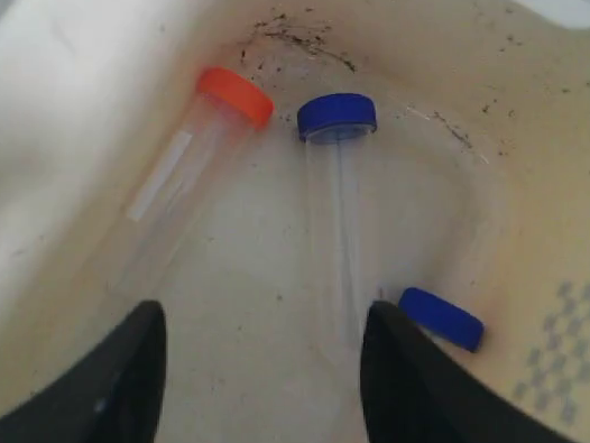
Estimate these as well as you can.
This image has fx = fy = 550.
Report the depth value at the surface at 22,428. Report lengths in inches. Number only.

2.8

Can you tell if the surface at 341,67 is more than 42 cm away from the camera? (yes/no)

No

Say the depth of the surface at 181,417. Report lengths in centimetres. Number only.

23.6

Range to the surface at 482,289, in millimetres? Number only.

246

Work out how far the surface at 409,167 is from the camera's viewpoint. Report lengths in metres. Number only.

0.257

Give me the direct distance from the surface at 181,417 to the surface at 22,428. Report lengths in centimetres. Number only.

17.5

